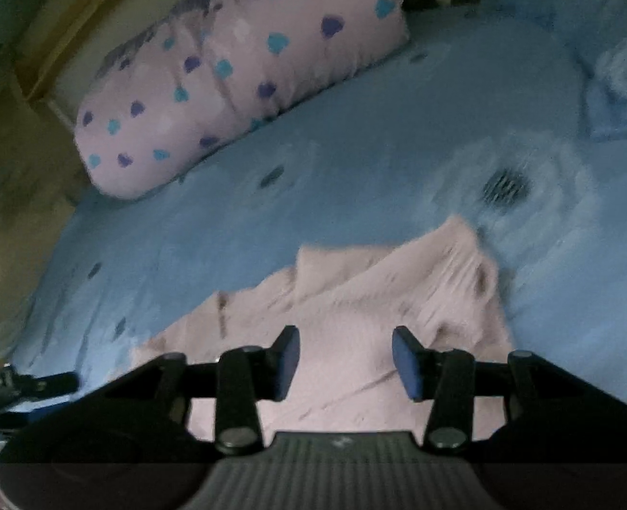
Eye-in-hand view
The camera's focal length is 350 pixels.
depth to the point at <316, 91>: 69.4 centimeters
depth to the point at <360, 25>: 55.6 centimeters
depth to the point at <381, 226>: 35.6 centimeters
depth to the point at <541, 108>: 32.2 centimeters
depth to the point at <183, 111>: 68.7 centimeters
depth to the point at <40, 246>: 111.4 centimeters
